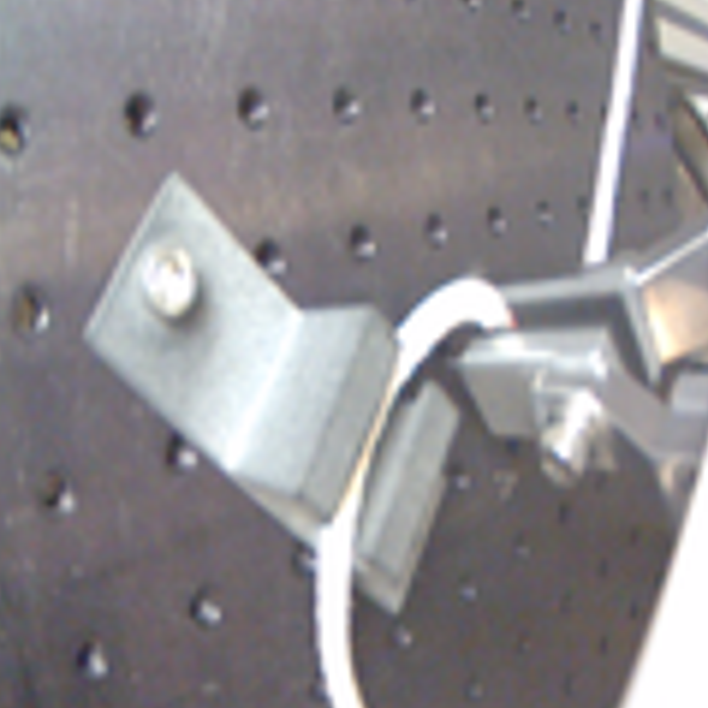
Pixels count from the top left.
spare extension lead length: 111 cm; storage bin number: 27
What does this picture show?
A close-up of a bent metal bracket screwed to a dark perforated panel, with a white cable running past it and more metal hardware on the right.
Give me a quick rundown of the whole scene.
A bent grey metal bracket is held by a screw against a dark panel with rows of holes. A white cable curves past the bracket, and to the right there's a shiny metal assembly with a bolt. Another thin white line runs down from the top right, and a plain white shape fills the lower right corner.
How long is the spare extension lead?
111 cm
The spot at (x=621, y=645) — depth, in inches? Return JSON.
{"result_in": 8.5}
